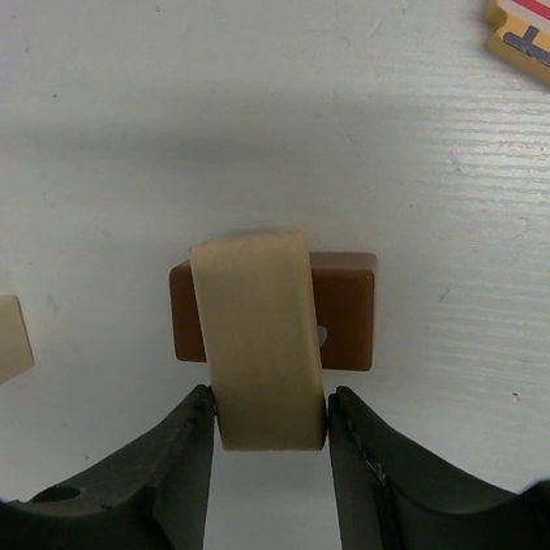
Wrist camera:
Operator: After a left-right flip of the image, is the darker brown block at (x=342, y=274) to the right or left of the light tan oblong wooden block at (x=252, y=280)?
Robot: left
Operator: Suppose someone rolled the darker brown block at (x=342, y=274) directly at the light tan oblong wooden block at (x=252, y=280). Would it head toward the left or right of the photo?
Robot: left
